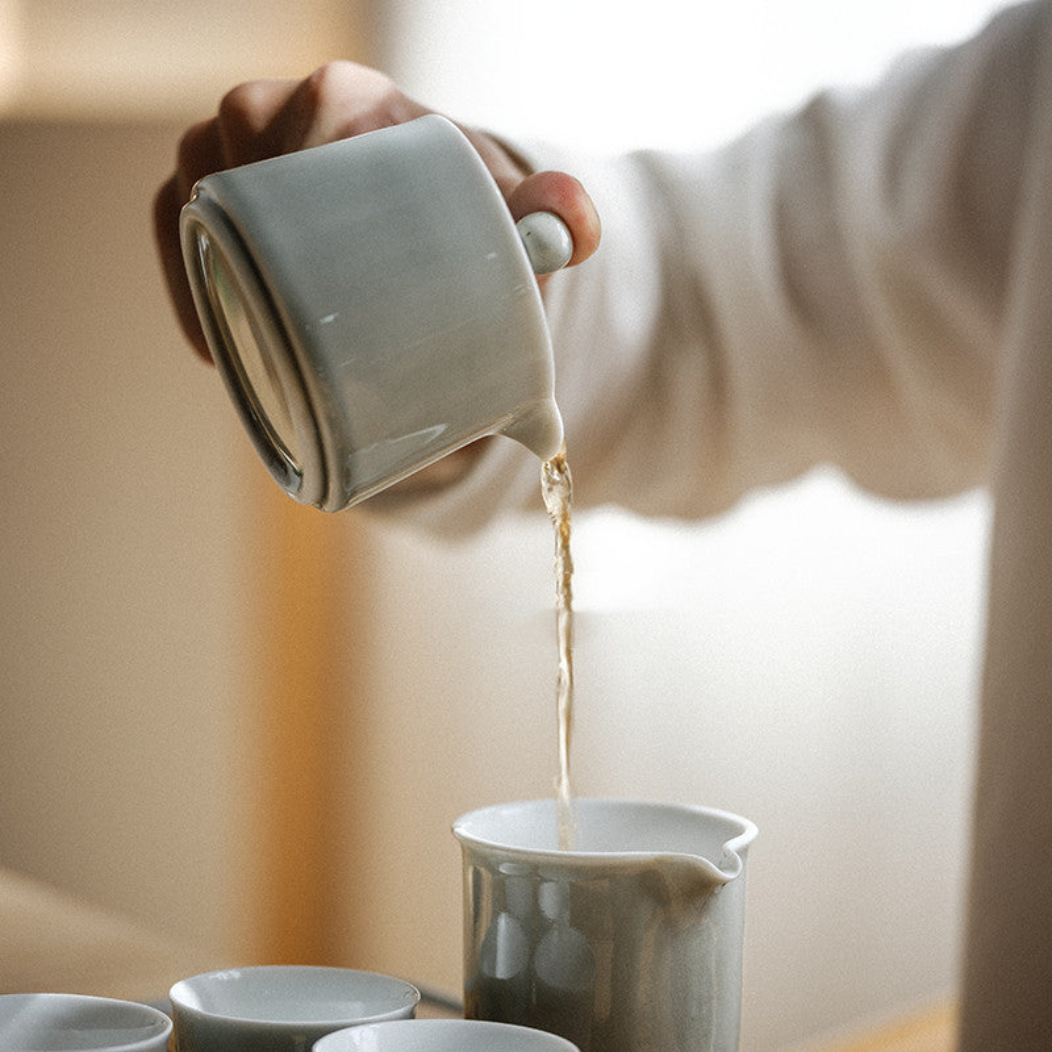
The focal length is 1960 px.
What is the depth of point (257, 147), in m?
0.57
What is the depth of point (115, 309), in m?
0.69
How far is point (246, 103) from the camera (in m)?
0.57
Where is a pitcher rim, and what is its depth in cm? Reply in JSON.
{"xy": [616, 855], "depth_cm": 49.1}
